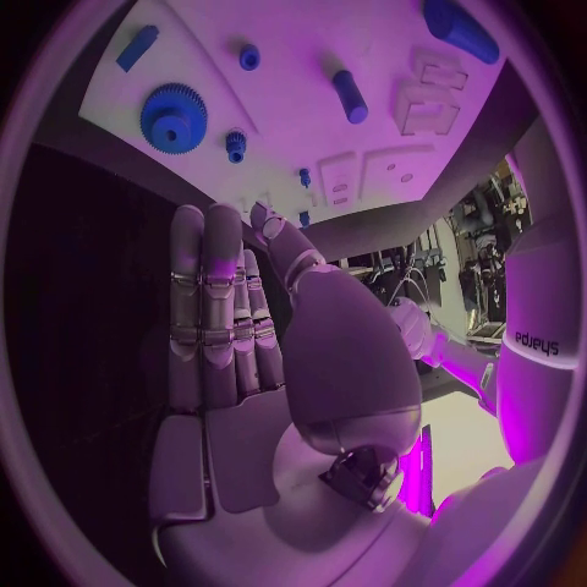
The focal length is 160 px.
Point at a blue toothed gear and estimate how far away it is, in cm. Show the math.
Pixel: (235, 141)
Edge pixels: (236, 131), (236, 163)
Size in pixels = 163 - 131 = 32 px
Real size ≈ 2.7 cm
Depth = focal length · real size / size in pixels = 160 · 2.7 / 32 = 13.5 cm
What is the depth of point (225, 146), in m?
0.144
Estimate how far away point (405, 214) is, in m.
0.354
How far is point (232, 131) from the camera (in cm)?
12.9
